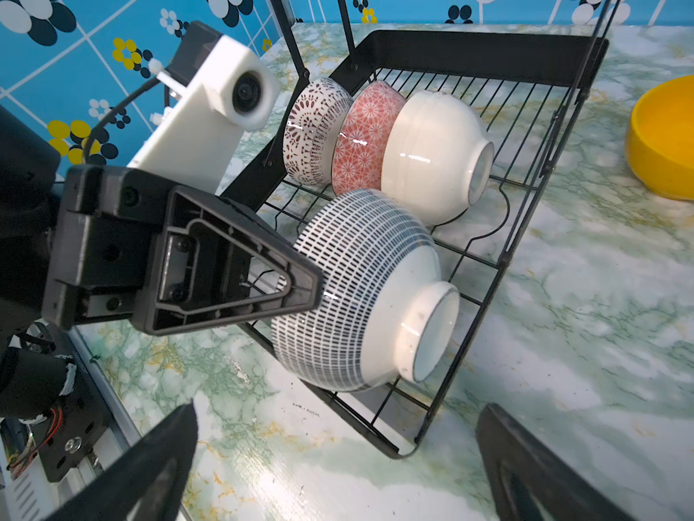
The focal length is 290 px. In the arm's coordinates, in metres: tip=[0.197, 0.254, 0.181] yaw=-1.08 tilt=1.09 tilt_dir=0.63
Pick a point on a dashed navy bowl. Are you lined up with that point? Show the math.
Dashed navy bowl: at (360, 288)
Spot straight below the gripper: (381, 448)
Offset right in the picture ≈ 0.011 m (measured parallel to the ground, though from here the point appears left of the landing spot)
Offset up in the picture ≈ 0.050 m
Picture right, in the arm's axes = (cos(yaw), sin(yaw)) = (cos(-1.08), sin(-1.08)) = (0.471, -0.882)
Picture up, in the arm's axes = (-sin(yaw), cos(yaw)) = (0.882, 0.471)
Move = offset right × picture right + offset up × picture up = 0.011 × (0.471, -0.882) + 0.050 × (0.882, 0.471) = (0.049, 0.014) m
Goal = tip + move = (0.197, 0.254) + (0.049, 0.014) = (0.246, 0.268) m
Distance to move = √(0.049² + 0.014²) = 0.051 m
Lined up (within 0.02 m)? 0.051 ≥ 0.02, so no
